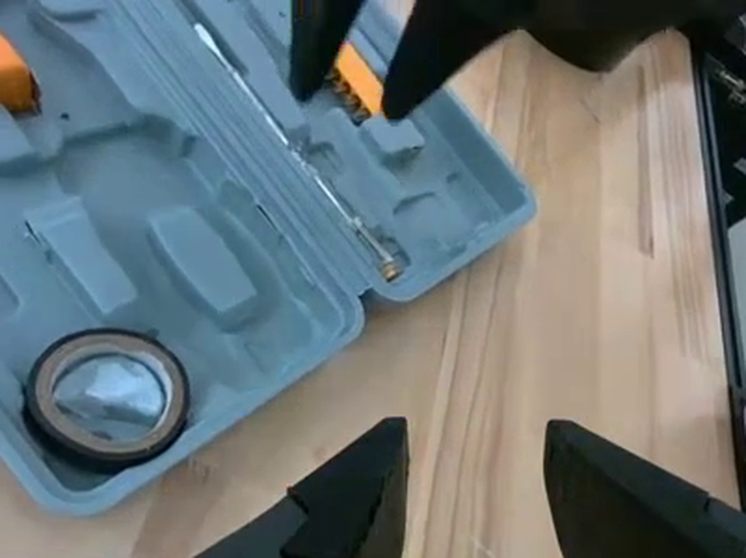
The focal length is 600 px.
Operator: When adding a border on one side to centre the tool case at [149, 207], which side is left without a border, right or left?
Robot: right
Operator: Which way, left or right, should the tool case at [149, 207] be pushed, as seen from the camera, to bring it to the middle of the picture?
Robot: right
